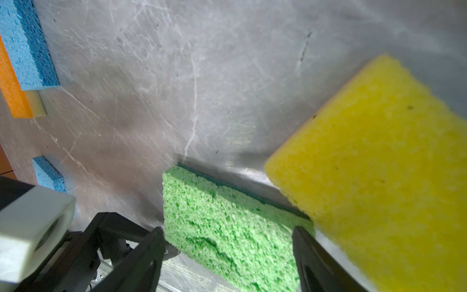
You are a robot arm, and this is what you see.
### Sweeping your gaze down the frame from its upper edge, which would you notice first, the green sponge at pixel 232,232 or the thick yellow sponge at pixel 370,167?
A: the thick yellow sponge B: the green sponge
A

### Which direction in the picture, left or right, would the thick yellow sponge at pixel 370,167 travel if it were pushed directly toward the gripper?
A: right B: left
B

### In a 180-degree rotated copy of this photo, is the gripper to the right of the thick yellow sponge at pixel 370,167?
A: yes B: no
A

